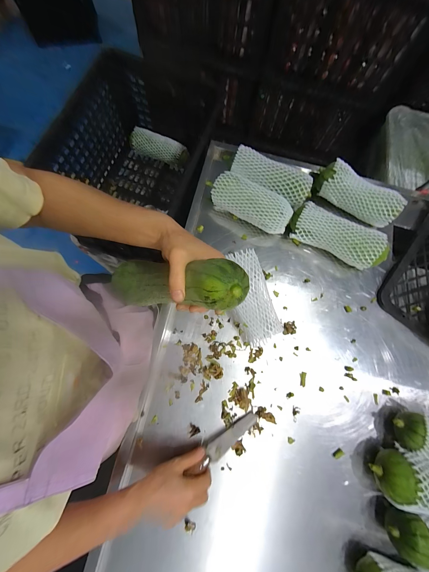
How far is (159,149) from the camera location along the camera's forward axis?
2.500ft

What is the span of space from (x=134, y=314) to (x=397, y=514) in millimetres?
556

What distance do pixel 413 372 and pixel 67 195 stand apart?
70.8 cm

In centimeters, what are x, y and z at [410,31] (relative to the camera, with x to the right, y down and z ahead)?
(56.5, -73.2, 64.4)

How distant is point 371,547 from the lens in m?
0.391

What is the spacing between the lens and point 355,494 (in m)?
0.418

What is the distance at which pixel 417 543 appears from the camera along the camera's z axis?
1.135 ft

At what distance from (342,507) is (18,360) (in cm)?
58.5

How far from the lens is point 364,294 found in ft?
1.671

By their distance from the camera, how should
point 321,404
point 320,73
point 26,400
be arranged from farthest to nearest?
1. point 320,73
2. point 321,404
3. point 26,400

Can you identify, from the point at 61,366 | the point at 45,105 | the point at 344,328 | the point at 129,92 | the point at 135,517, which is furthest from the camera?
the point at 45,105

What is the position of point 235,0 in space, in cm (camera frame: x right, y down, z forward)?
(6.3, -88.0, 68.9)

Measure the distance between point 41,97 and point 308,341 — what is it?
231.7cm

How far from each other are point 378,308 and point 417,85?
4.362 feet

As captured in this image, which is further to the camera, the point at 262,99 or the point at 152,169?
the point at 262,99

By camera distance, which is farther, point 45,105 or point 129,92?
point 45,105

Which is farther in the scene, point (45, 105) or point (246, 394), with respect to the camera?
point (45, 105)

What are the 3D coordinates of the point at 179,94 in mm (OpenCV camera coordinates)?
(-99, -545, 638)

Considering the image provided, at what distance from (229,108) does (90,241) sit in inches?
34.03

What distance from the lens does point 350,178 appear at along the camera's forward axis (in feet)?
1.634

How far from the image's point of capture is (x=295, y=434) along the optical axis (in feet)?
1.443

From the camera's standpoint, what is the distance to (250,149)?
0.500m

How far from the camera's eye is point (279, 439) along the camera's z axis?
1.436 ft
